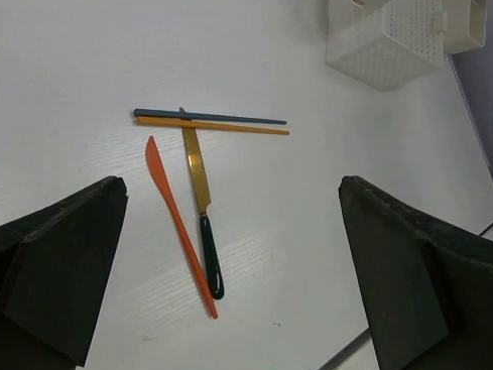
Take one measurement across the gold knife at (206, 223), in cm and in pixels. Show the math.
Actual span ~ 17.5 cm
Opposite edges: (190, 128), (219, 299)
Apparent span = sqrt((219 - 190)**2 + (299 - 128)**2) = 173 px
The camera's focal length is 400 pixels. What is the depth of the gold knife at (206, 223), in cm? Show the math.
Depth = focal length * actual span / apparent span = 400 * 17.5 / 173 = 40.5 cm
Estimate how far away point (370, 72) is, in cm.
55.3
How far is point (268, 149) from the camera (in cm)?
46.5
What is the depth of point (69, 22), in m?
0.372
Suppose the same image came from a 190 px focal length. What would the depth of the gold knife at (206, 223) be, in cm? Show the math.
Depth = focal length * actual span / apparent span = 190 * 17.5 / 173 = 19.2 cm
